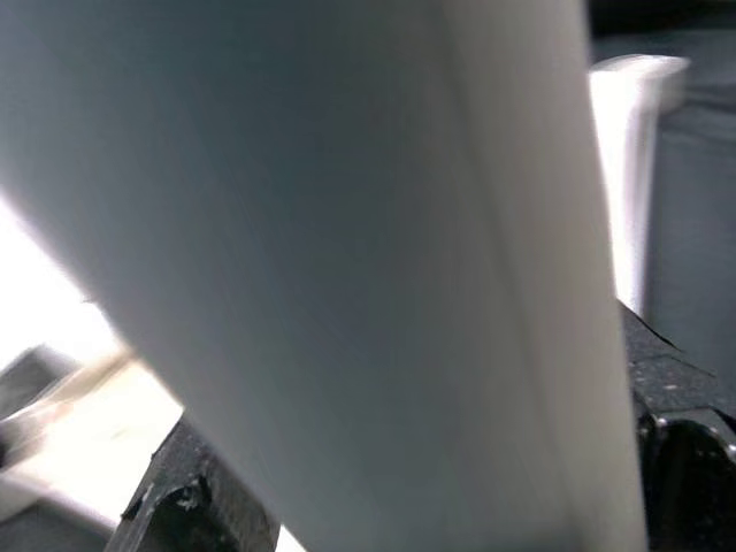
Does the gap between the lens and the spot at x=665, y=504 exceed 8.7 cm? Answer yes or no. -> no
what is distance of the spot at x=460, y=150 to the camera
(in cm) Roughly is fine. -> 5
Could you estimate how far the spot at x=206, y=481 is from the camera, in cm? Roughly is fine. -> 6
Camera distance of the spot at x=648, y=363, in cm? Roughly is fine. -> 6
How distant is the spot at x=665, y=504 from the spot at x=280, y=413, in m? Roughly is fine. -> 0.05
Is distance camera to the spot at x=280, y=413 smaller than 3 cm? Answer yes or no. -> no
